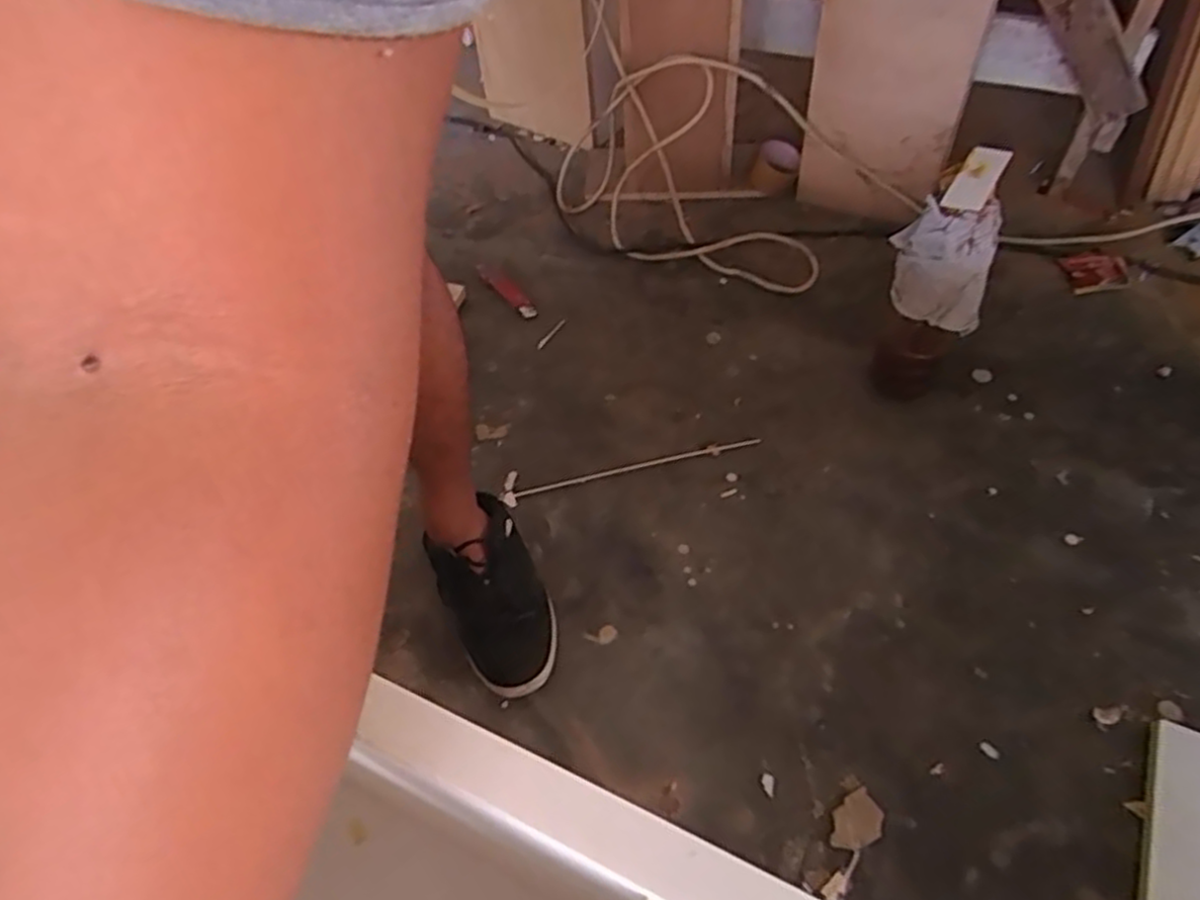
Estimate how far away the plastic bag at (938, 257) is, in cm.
88.3
